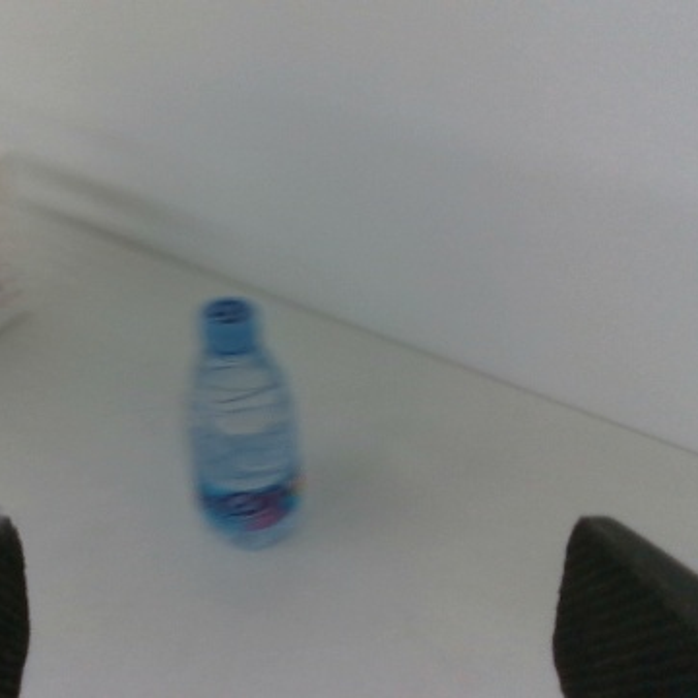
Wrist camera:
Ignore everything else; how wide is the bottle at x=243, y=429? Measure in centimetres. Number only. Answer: 5.7
